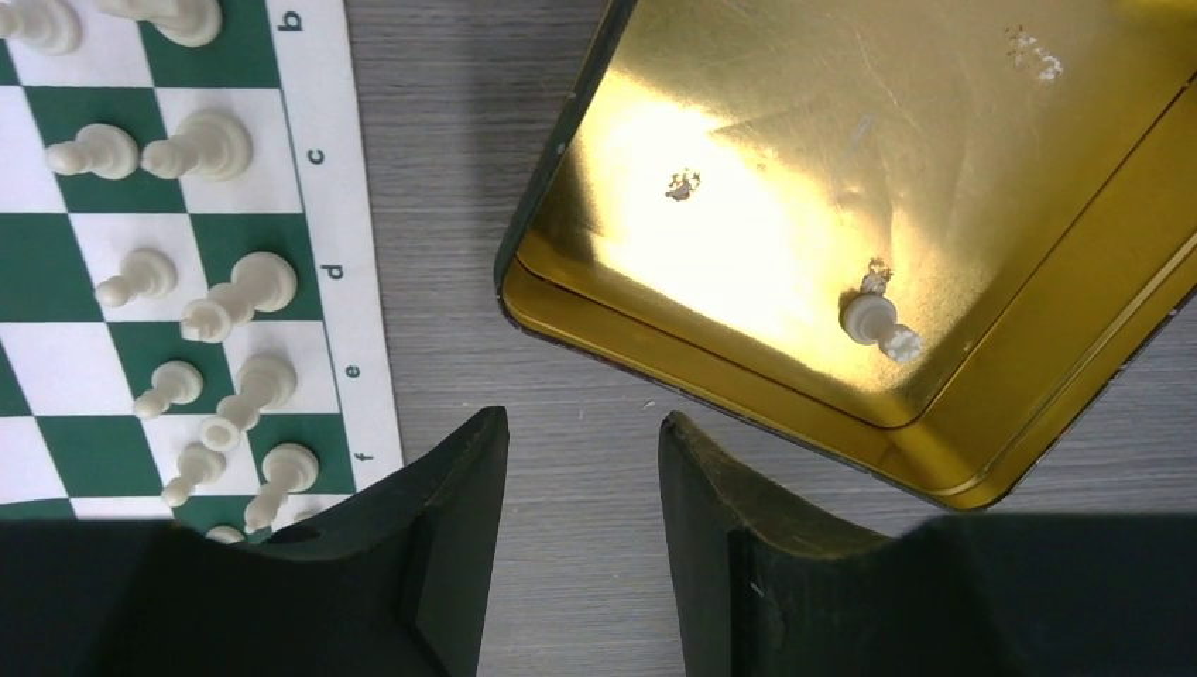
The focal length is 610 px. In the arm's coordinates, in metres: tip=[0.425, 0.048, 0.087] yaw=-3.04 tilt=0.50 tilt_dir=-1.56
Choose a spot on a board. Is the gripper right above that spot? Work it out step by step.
Board: at (89, 459)
Spot straight below the gripper: (571, 324)
Offset right in the picture ≈ -0.183 m
Offset up in the picture ≈ -0.052 m
Picture right, in the arm's axes = (cos(yaw), sin(yaw)) = (cos(-3.04), sin(-3.04)) = (-0.995, -0.101)
Picture up, in the arm's axes = (-sin(yaw), cos(yaw)) = (0.101, -0.995)
Move = offset right × picture right + offset up × picture up = -0.183 × (-0.995, -0.101) + (-0.052) × (0.101, -0.995) = (0.177, 0.070) m
New position = tip + move = (0.425, 0.048) + (0.177, 0.070) = (0.602, 0.118) m
Distance to move = √(0.177² + 0.070²) = 0.190 m
Lined up (within 0.02 m)? 0.190 ≥ 0.02, so no
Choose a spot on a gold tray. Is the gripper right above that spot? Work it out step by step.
Gold tray: at (940, 144)
Spot straight below the gripper: (571, 324)
Offset right in the picture ≈ 0.118 m
Offset up in the picture ≈ 0.060 m
Picture right, in the arm's axes = (cos(yaw), sin(yaw)) = (cos(-3.04), sin(-3.04)) = (-0.995, -0.101)
Picture up, in the arm's axes = (-sin(yaw), cos(yaw)) = (0.101, -0.995)
Move = offset right × picture right + offset up × picture up = 0.118 × (-0.995, -0.101) + 0.060 × (0.101, -0.995) = (-0.111, -0.072) m
New position = tip + move = (0.425, 0.048) + (-0.111, -0.072) = (0.314, -0.024) m
Distance to move = √((-0.111)² + (-0.072)²) = 0.132 m
Lined up (within 0.02 m)? 0.132 ≥ 0.02, so no
